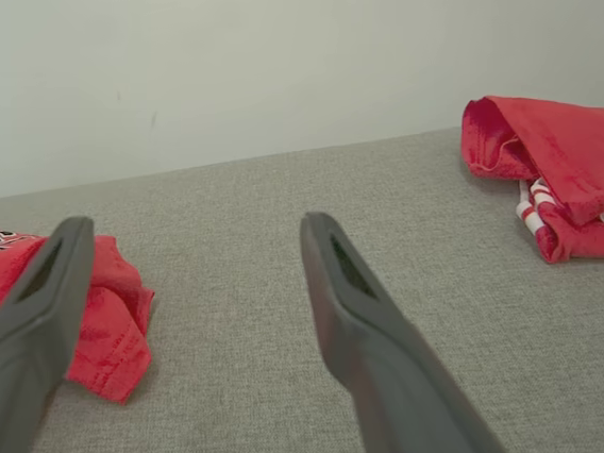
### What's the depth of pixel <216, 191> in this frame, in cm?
It's 39.8 cm away.

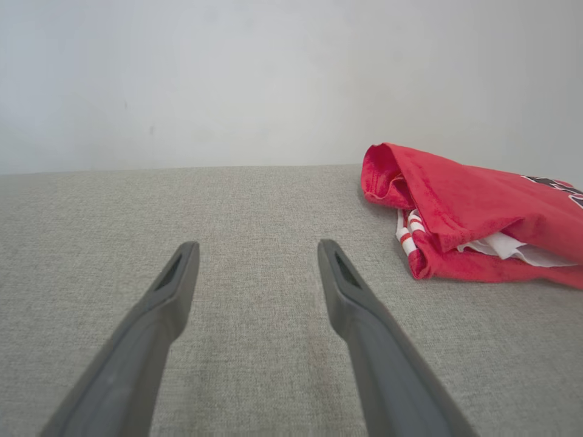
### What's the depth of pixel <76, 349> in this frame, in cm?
It's 13.7 cm away.

